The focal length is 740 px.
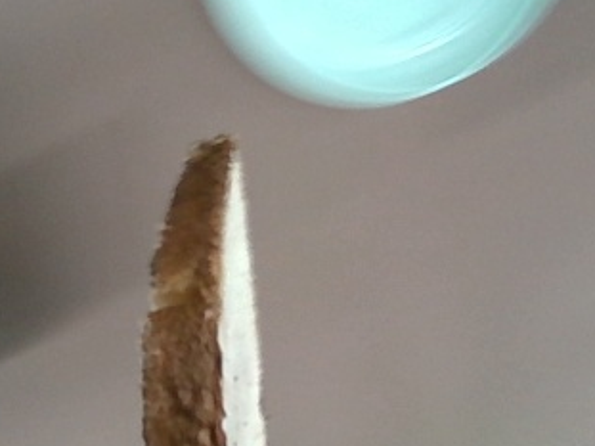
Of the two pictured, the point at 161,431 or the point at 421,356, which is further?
the point at 421,356

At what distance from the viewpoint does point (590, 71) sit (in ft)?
1.59

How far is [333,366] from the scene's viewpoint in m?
0.57

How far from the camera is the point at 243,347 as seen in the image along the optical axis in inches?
6.56

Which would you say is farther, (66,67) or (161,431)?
(66,67)

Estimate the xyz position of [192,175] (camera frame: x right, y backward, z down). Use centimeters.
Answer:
(-2.4, -16.8, -1.1)

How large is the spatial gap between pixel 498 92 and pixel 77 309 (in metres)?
0.32

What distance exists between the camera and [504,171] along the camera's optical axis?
0.51 m

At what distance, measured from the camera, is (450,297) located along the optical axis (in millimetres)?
555

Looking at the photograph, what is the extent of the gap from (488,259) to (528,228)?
0.04 metres

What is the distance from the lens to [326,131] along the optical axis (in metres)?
0.48

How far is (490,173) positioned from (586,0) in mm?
121

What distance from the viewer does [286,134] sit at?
473mm

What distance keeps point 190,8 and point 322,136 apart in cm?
11.6

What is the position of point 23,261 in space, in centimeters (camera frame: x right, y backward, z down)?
(-18.4, -48.7, 2.6)

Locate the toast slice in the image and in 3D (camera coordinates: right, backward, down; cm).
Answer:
(196, 330), at (-1.8, -12.9, 1.9)

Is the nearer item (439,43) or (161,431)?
(161,431)

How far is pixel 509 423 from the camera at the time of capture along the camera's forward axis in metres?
0.63
